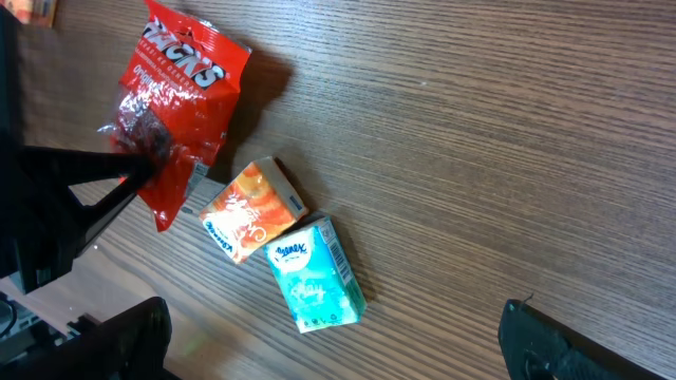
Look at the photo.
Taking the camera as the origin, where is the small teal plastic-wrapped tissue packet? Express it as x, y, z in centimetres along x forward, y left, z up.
[23.5, 1.9, -4.4]

